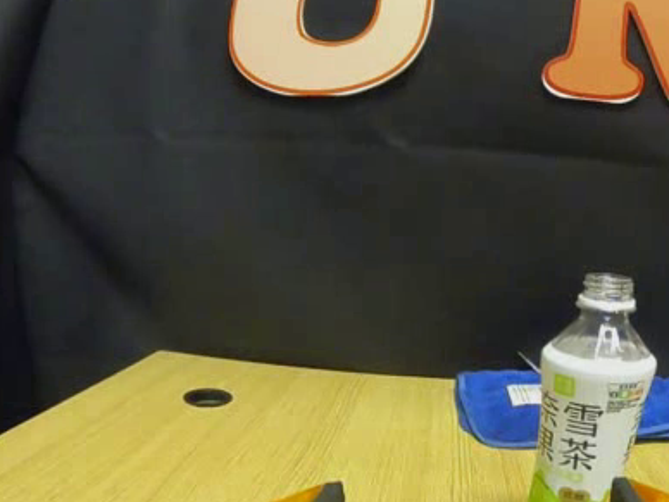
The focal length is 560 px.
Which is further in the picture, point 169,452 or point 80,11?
point 80,11

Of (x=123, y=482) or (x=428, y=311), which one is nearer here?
(x=123, y=482)

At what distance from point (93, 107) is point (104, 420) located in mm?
262

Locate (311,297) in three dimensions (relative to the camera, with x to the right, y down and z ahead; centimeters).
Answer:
(-1.7, 3.6, 37.5)

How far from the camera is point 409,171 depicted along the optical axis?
1.139 ft

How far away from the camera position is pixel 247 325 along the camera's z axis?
15.24 inches

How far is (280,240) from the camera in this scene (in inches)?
14.68

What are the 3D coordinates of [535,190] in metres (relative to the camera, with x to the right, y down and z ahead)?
(0.126, -0.044, 0.330)

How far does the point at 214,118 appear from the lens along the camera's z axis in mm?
372

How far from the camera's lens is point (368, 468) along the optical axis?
23.9cm

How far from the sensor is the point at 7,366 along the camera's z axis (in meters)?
0.420

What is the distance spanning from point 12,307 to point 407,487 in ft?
1.238

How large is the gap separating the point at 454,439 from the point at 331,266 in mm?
153

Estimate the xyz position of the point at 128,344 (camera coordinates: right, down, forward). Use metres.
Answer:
(-0.165, 0.080, 0.407)

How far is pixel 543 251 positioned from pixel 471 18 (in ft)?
0.597

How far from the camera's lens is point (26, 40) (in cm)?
39.8

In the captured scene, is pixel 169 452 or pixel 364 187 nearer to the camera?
pixel 169 452

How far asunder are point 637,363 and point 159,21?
1.347ft

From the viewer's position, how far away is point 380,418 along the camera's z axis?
0.980ft

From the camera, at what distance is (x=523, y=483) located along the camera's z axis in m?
0.216

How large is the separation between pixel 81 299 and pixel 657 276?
42.8 cm
